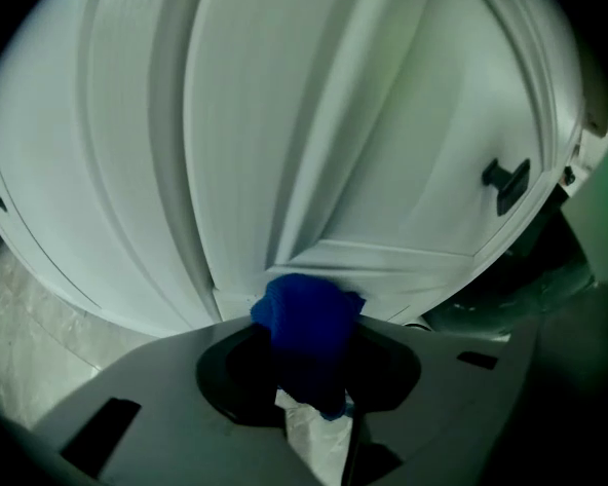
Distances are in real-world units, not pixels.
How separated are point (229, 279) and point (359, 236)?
0.249 feet

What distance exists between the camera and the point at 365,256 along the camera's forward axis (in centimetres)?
8.3

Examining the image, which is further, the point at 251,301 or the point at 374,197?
the point at 251,301

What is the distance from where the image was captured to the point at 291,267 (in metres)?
0.09

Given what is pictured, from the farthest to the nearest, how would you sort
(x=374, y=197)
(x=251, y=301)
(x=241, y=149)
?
1. (x=251, y=301)
2. (x=374, y=197)
3. (x=241, y=149)

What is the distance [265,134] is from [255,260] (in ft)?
0.18

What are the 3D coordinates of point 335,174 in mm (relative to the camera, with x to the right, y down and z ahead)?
(10, -22, 45)

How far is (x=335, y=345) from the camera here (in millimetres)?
66

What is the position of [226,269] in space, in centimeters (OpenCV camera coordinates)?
(-4.1, 1.5, 7.7)

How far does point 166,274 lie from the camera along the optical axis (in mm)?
77

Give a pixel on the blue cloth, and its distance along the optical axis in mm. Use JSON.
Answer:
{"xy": [302, 311], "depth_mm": 69}

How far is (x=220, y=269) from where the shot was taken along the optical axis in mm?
77

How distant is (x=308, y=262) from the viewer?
0.09 meters

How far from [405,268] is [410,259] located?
1.1 cm

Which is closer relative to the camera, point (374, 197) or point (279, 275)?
point (374, 197)

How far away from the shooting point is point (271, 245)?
6.6 cm

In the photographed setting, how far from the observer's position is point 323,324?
2.68 inches
